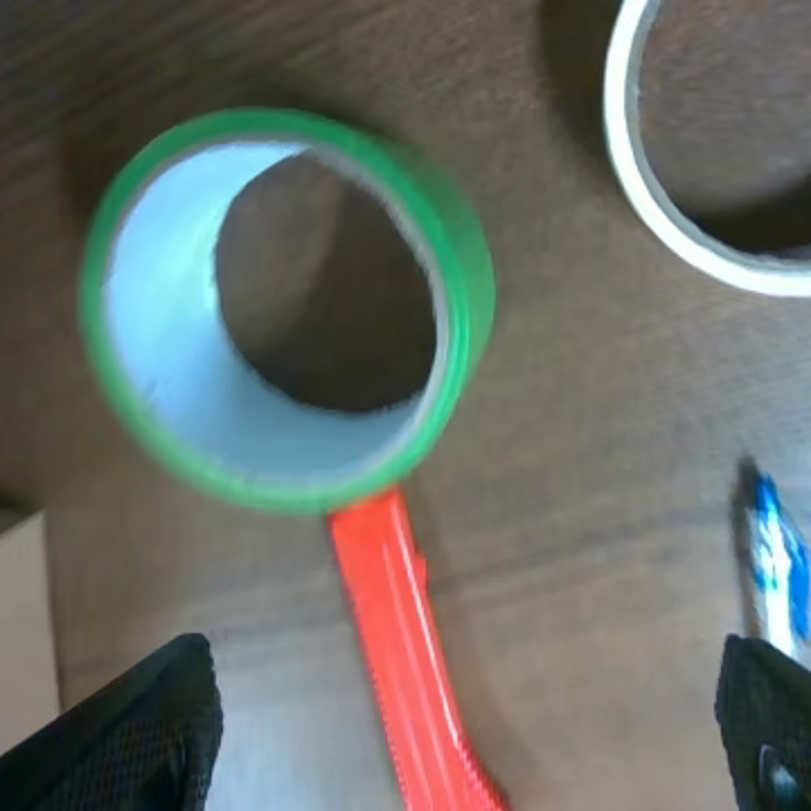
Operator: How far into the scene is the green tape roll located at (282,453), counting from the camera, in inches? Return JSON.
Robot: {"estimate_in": 7}
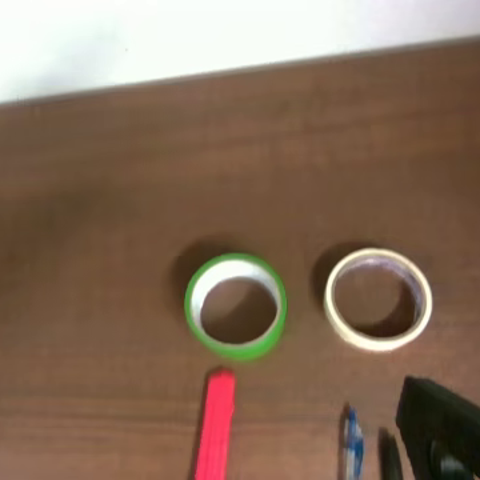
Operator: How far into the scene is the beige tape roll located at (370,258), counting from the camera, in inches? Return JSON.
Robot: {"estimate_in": 16}
